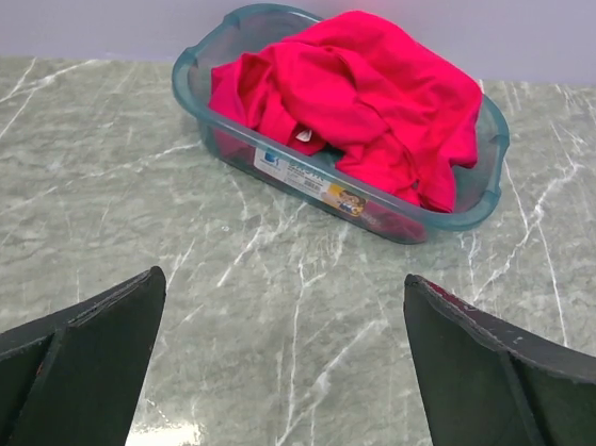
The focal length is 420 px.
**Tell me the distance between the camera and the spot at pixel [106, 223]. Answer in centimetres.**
It's 41.0 centimetres away.

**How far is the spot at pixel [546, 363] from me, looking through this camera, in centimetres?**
That's 7.2 centimetres.

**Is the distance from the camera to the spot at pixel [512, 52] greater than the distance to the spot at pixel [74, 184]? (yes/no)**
yes

